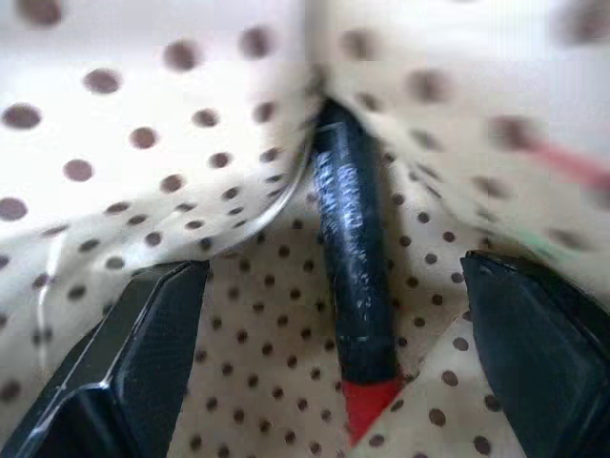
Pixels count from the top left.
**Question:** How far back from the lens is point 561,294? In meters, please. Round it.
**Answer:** 0.07 m

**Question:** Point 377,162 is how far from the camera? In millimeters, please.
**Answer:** 104 mm

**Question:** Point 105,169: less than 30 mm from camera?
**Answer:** No

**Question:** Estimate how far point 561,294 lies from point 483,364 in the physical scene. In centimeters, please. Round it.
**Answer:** 3 cm

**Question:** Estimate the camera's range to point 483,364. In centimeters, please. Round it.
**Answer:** 9 cm

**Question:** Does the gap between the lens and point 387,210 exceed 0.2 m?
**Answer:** No

